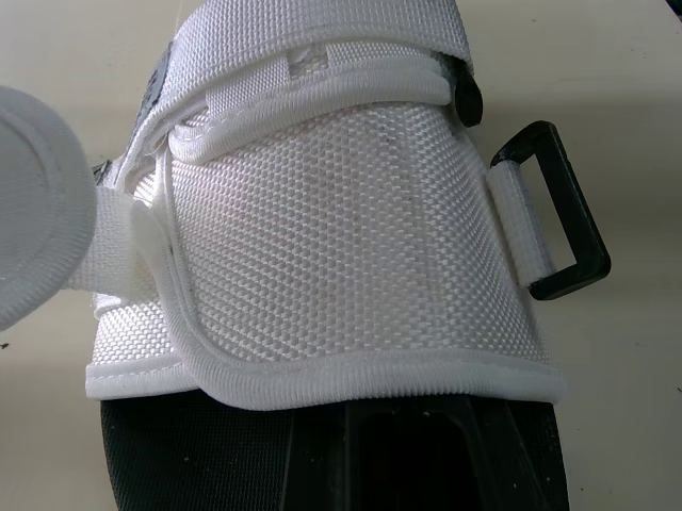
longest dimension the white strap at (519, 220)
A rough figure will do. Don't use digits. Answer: one inch
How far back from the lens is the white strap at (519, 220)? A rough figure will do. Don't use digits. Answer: four inches
